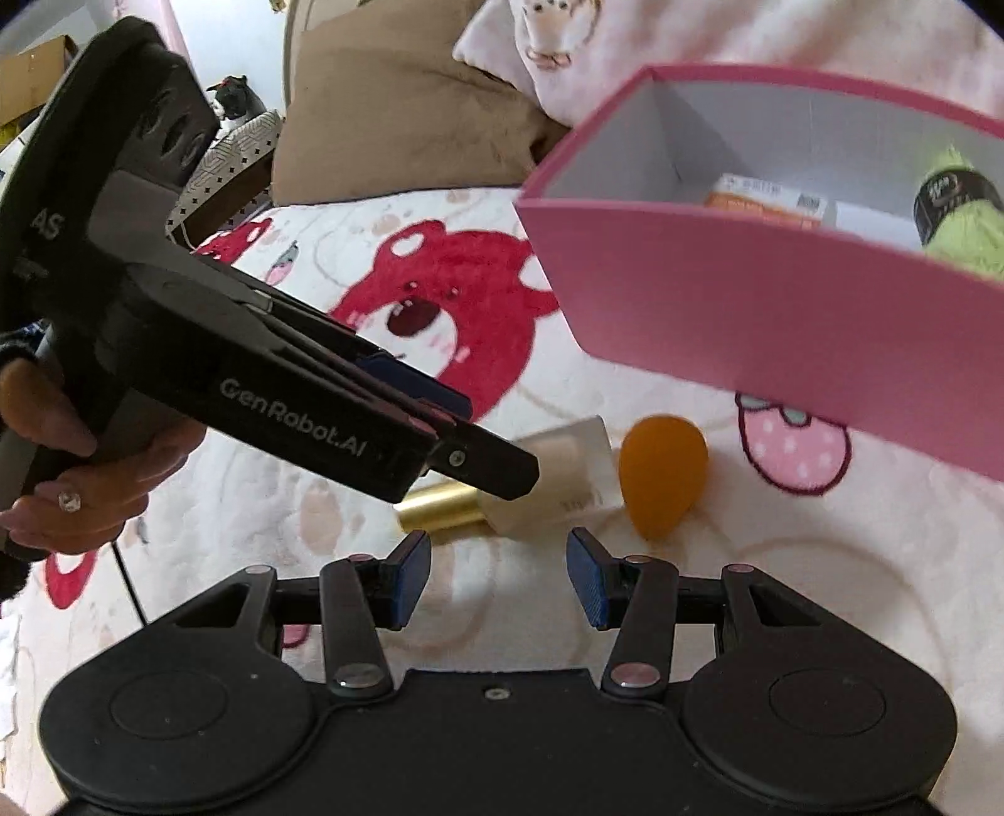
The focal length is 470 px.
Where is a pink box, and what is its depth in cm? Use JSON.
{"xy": [838, 324], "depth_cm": 14.0}
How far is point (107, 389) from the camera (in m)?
0.10
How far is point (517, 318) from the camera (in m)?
0.30
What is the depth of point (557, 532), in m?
0.21
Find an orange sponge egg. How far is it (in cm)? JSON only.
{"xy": [664, 454], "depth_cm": 18.3}
